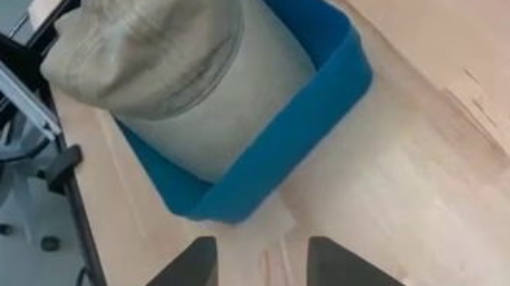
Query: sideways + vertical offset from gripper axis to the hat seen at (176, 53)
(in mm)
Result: left: 41 mm / up: 11 mm
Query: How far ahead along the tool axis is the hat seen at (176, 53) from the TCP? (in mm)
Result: 267 mm
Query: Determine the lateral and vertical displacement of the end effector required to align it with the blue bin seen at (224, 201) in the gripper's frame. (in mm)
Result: left: 7 mm / down: 99 mm
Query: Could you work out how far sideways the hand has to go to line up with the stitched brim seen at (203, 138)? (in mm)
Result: left: 23 mm
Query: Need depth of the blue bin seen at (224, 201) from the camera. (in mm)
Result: 384 mm
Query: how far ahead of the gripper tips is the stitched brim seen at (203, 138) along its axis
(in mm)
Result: 271 mm
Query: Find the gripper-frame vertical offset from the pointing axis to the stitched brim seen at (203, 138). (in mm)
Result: down: 53 mm
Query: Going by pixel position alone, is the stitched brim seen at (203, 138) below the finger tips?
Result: no
